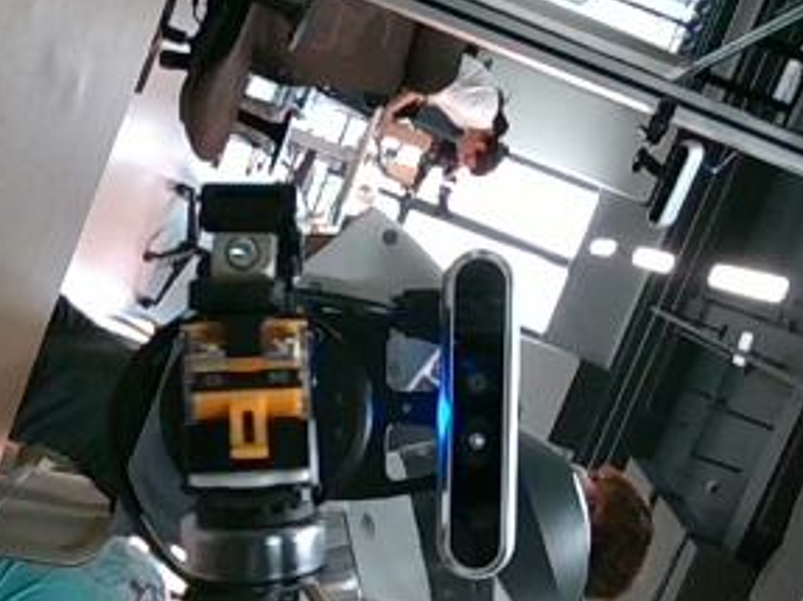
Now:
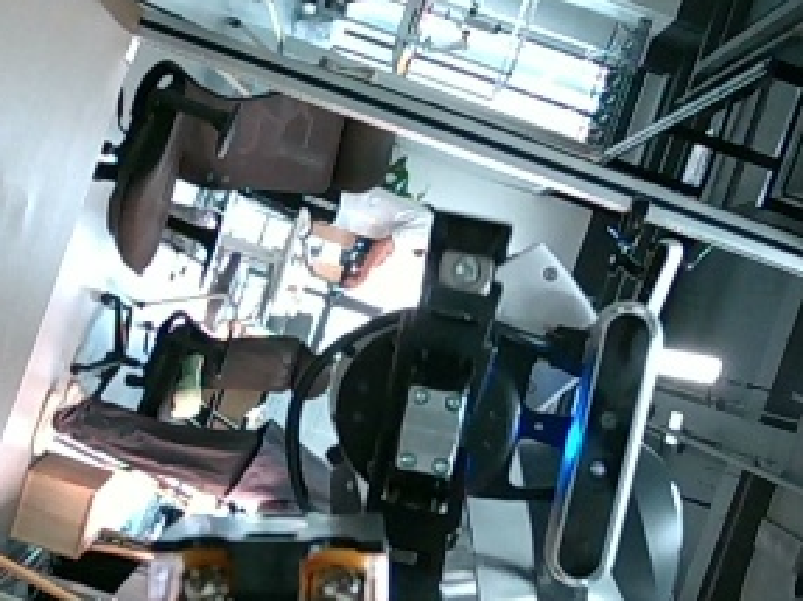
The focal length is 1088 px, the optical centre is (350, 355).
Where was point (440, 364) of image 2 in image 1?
moved
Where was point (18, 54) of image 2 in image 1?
out of view
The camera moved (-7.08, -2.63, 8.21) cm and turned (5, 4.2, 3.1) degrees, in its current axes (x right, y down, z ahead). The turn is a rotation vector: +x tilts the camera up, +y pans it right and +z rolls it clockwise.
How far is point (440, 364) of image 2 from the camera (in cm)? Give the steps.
Same point in image 1: it moved, so can't triangulate
Depth: about 39.9 cm
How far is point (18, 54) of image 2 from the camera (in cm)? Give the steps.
Same point in image 1: out of view, so can't triangulate
Depth: about 100.1 cm
